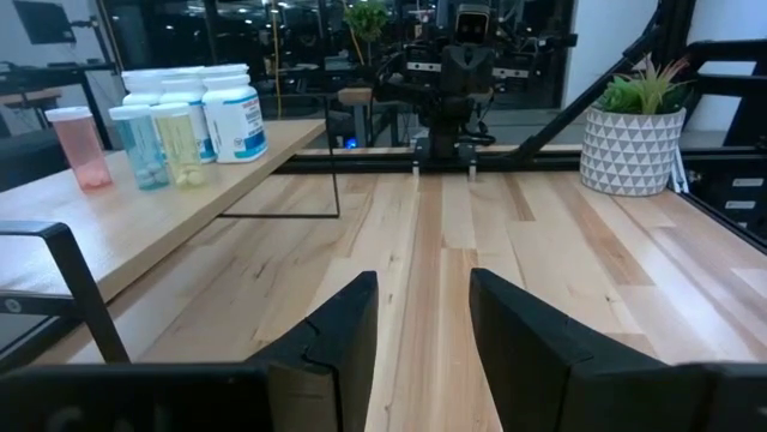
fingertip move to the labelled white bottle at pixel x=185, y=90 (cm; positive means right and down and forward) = [-19, -5, 27]
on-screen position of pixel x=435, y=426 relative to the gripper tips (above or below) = below
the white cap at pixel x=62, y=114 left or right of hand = left
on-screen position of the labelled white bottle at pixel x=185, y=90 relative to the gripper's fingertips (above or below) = above
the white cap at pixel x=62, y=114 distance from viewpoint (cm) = 29
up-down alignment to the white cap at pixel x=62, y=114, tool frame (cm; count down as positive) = -3
